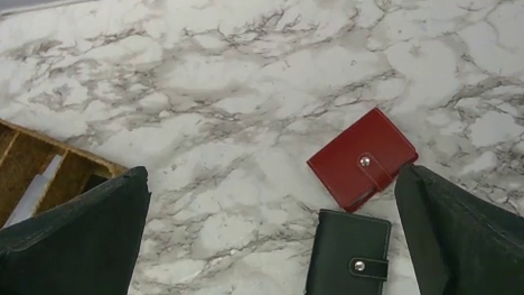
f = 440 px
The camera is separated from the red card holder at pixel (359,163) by 0.485 metres.
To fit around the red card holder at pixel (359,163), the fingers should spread 0.103 metres.
